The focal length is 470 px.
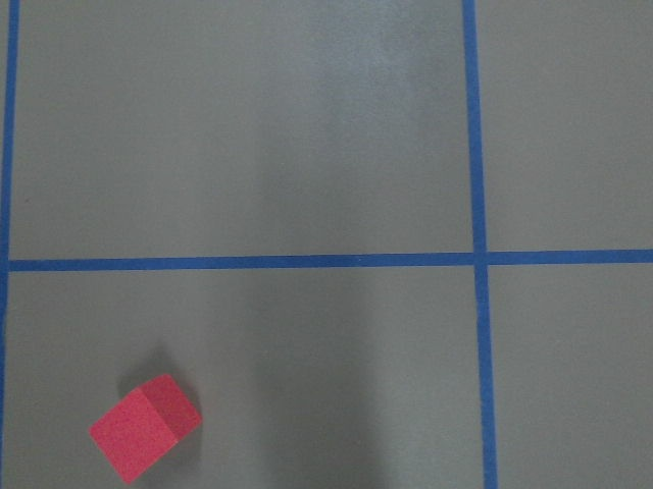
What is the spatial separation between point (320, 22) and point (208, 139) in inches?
5.28

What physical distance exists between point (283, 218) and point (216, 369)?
0.134 meters

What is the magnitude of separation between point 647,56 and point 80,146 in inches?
18.36

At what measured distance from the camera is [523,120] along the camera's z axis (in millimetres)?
366

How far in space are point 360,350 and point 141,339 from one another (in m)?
0.182

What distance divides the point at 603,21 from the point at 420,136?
0.166 metres

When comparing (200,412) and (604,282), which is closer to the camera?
(604,282)

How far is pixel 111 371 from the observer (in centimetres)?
39.1

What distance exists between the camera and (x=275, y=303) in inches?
14.95

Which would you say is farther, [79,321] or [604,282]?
[79,321]

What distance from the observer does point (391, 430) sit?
363 mm

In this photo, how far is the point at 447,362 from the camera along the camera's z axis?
362 millimetres

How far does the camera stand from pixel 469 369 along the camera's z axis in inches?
14.16

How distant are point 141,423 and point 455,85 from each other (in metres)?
0.348

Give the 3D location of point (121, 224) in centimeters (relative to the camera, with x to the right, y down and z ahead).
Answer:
(-17.3, -1.5, 39.9)

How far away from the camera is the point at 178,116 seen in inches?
15.72

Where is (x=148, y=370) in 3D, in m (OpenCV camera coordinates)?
(-0.147, 0.105, 0.388)

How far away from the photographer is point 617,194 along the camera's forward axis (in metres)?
0.355

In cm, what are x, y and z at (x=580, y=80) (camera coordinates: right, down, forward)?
(19.6, -12.5, 36.3)

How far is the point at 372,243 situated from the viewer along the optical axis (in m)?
0.373
